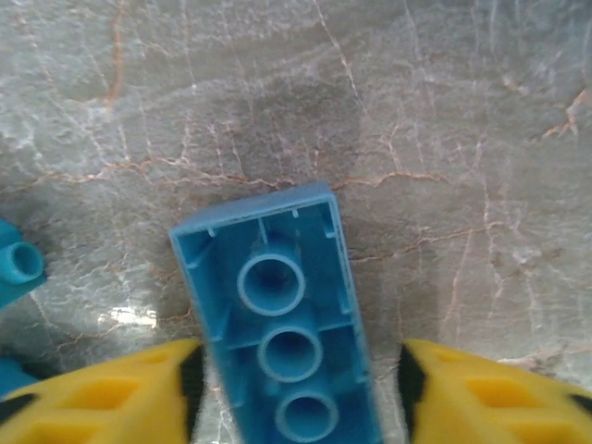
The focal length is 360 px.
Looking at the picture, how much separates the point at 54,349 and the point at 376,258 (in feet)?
0.301

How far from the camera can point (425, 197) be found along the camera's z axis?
9.0cm

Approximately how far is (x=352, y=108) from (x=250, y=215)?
3.6 centimetres

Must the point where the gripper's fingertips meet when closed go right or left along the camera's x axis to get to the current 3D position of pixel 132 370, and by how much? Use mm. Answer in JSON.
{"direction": "left", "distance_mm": 34}

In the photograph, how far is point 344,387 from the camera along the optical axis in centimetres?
8.9

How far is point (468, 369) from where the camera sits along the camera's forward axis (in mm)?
72

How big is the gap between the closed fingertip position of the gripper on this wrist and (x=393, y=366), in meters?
0.028

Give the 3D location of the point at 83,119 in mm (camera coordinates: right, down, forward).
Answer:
(-51, -24, 85)

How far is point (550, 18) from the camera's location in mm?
81

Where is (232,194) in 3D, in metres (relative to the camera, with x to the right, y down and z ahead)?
(-0.017, -0.006, 0.089)

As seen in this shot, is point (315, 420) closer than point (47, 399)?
No

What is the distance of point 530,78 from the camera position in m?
0.084

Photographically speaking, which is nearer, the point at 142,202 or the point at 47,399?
the point at 47,399

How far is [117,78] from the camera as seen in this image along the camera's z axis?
0.272ft

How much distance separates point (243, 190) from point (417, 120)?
0.148 feet

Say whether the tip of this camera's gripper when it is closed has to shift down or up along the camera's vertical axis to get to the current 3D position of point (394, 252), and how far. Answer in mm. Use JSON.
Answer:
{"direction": "up", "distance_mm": 26}

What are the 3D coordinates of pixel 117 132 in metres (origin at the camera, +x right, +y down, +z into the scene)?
(-0.043, -0.021, 0.086)

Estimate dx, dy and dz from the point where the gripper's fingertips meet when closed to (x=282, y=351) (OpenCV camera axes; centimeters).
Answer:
(-0.4, -0.5, -1.1)

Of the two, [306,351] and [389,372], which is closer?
[306,351]

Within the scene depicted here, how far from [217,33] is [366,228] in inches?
2.27

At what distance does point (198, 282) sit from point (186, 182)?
27 millimetres

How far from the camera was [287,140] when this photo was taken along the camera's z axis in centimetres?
8.7

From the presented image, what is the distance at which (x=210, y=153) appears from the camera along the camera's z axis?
0.087m

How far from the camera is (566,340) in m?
0.100

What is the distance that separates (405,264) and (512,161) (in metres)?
0.036
